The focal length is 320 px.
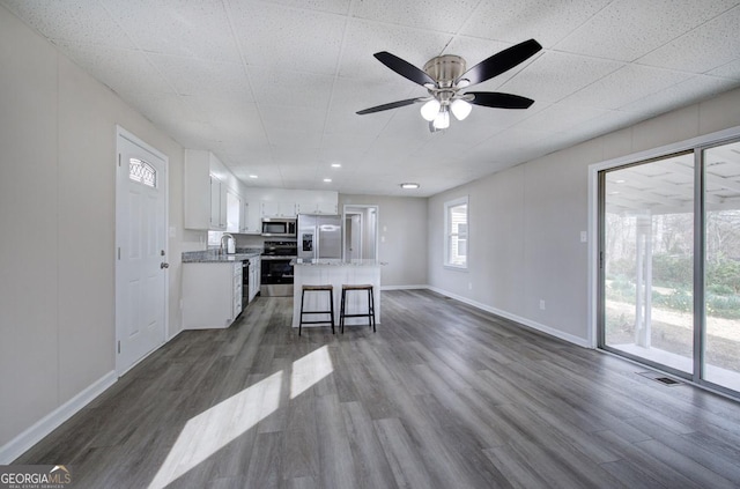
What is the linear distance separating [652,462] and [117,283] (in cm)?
389

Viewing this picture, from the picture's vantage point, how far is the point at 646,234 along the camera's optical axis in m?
3.23

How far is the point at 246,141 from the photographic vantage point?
389 centimetres

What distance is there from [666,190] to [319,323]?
4.06 metres

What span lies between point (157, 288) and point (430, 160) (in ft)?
12.5

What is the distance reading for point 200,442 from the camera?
73.4 inches

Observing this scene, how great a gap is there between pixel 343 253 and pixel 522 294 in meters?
3.99

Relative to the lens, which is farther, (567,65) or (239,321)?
(239,321)

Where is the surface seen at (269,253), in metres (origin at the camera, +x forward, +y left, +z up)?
(7.00, 2.21, -0.20)

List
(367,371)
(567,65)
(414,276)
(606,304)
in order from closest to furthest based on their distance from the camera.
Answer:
1. (567,65)
2. (367,371)
3. (606,304)
4. (414,276)

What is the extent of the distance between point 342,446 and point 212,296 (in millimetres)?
3165

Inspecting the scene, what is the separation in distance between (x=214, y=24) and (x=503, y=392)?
10.5ft

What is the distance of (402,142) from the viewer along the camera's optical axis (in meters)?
3.85

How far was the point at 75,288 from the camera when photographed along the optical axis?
2184 mm

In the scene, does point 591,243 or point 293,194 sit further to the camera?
point 293,194

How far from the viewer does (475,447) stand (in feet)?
6.05

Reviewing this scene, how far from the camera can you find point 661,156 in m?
3.04

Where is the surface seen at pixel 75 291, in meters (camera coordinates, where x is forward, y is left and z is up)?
(2.18, 2.03, -0.33)

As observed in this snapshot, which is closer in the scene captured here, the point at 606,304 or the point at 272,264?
the point at 606,304

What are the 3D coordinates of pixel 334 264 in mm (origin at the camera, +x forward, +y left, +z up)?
(4500, 501, -279)

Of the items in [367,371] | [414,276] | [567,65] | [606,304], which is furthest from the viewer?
[414,276]

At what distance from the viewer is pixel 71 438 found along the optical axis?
6.15 feet

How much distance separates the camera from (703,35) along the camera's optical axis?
72.6 inches
